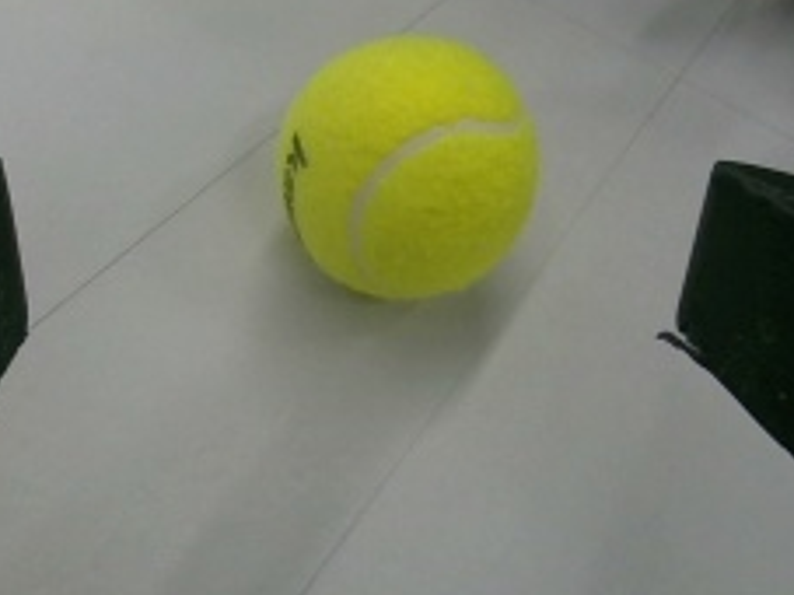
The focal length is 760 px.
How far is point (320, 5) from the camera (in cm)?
29.2
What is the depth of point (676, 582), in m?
0.176
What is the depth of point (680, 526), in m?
0.185
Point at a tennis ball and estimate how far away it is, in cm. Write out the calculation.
Pixel: (410, 159)
Opposite edges: (384, 38), (434, 292)
Size in the image = √((434 - 384)² + (292 - 38)²) = 259 px
Physical size ≈ 6.2 cm
Depth = focal length · physical size / size in the image = 760 · 6.2 / 259 = 18.2 cm
